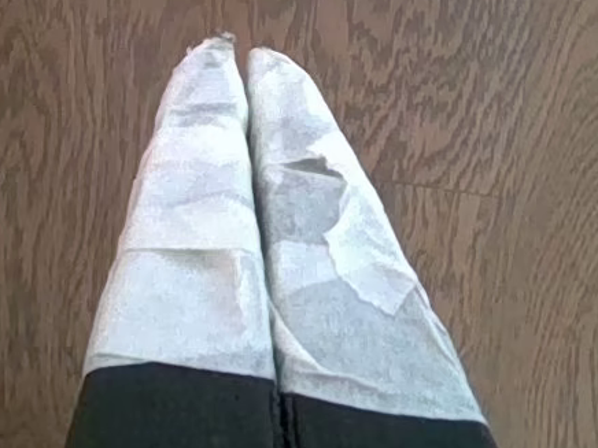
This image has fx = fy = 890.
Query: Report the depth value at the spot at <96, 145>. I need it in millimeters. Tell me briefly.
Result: Along the camera's viewing axis, the spot at <96, 145> is 608 mm out.
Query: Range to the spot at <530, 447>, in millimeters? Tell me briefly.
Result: The spot at <530, 447> has a depth from the camera of 661 mm.
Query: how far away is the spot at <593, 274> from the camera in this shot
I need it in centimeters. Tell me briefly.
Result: In camera coordinates, the spot at <593, 274> has a depth of 67.0 cm.
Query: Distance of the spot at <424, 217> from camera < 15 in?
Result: no
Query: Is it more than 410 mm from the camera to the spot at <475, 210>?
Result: yes
